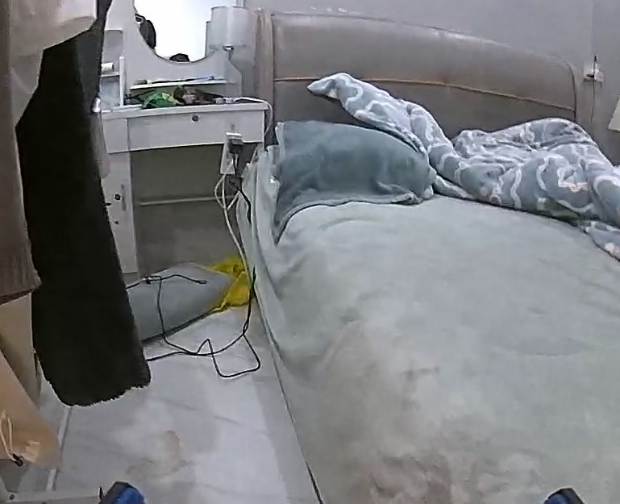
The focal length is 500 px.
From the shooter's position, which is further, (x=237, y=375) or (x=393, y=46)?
(x=393, y=46)

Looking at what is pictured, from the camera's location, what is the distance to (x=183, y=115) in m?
1.637

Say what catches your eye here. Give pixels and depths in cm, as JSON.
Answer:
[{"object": "bed", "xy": [505, 381], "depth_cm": 42.0}]

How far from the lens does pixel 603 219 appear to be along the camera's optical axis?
0.987 meters

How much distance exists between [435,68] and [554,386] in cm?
179.9

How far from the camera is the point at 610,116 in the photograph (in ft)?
7.540

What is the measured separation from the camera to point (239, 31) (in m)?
1.700

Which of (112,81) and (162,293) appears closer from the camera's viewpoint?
(162,293)

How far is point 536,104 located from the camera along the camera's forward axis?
204.2cm

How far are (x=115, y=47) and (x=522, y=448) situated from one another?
1959 millimetres

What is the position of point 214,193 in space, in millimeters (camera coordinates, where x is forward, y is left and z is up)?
(1985, 387, 246)

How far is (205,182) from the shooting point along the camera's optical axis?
193.7 cm

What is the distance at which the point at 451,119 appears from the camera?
1.948 m

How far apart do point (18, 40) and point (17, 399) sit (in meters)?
0.416

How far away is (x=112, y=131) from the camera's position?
158.0 cm

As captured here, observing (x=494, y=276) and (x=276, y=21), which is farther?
(x=276, y=21)

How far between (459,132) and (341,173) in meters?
0.949

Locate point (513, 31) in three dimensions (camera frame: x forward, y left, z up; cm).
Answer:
(208.9, -93.6, 110.7)
